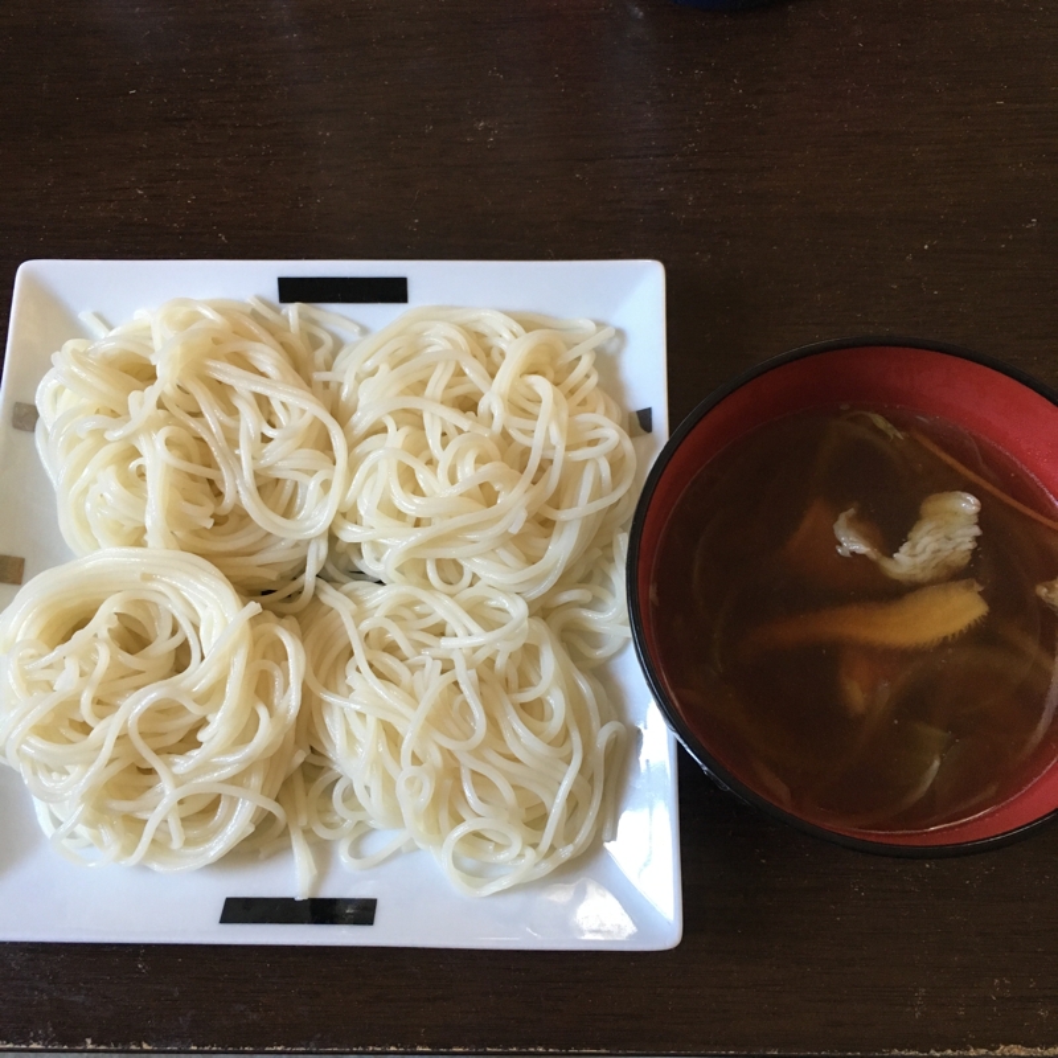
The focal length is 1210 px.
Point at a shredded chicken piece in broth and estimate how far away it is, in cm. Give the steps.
Location: (923, 540)
Edges: (840, 553), (980, 529)
Size in the image = √((980 - 840)² + (553 - 529)²) = 142 px
Real size ≈ 4.1 cm
Depth = focal length · real size / size in the image = 1210 · 4.1 / 142 = 34.9 cm
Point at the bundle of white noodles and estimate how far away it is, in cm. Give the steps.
Location: (447, 733)
Edges: (302, 624), (593, 836)
Size in the image = √((593 - 302)² + (836 - 624)²) = 360 px
Real size ≈ 11.0 cm
Depth = focal length · real size / size in the image = 1210 · 11.0 / 360 = 37.0 cm
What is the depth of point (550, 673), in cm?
37.4
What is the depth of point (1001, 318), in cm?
42.1
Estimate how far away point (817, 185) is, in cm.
44.1
